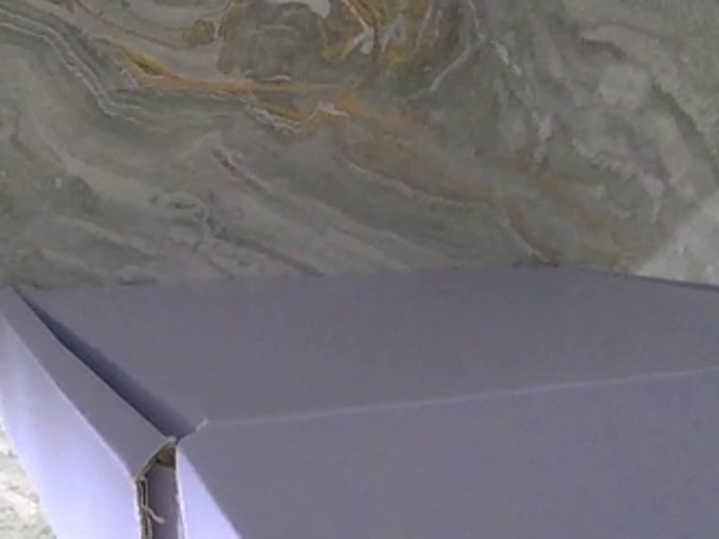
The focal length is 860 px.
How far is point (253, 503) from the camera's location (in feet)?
0.325

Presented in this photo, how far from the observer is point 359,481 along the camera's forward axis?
0.108 meters

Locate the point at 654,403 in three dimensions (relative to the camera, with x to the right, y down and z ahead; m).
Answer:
(0.049, 0.023, 0.148)

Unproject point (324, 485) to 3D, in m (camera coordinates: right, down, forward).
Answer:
(-0.004, 0.027, 0.106)

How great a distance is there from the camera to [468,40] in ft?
0.931

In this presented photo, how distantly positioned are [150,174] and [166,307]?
4.6 cm

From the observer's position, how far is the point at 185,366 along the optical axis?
15.3 centimetres

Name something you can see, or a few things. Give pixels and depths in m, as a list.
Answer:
- box [531, 444]: 0.126 m

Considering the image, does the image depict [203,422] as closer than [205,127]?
Yes

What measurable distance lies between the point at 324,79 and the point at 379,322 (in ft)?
0.305

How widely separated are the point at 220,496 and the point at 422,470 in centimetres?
2.9

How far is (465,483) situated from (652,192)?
10.00 inches

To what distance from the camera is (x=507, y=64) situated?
294mm

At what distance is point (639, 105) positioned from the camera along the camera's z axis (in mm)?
328

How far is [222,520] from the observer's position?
96 millimetres

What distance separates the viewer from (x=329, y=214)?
270mm

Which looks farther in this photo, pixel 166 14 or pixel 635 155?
pixel 635 155

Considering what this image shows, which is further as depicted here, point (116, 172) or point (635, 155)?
point (635, 155)
